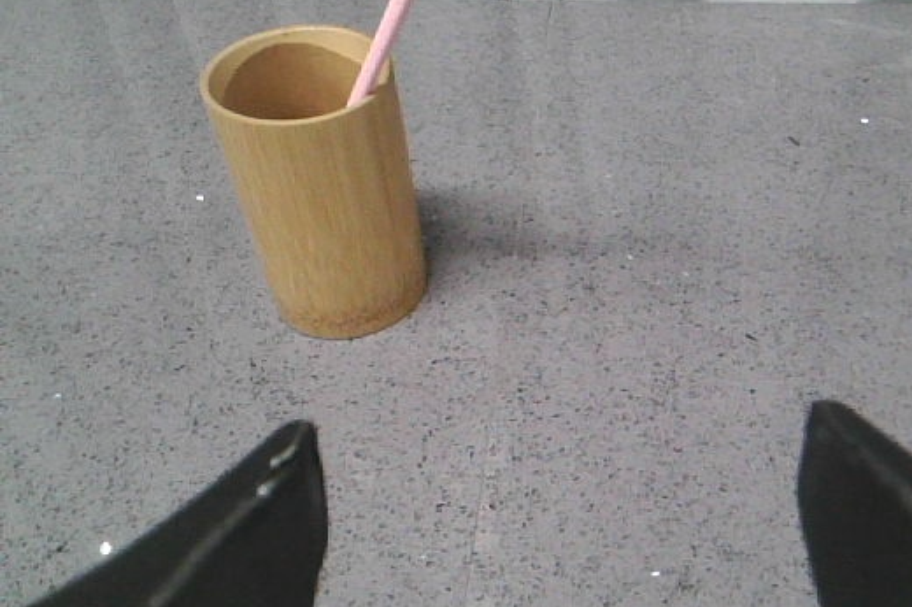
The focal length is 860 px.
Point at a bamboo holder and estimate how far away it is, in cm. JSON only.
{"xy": [321, 172], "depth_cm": 35.2}
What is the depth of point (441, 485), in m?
0.364
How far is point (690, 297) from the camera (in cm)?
44.5
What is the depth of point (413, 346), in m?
0.420
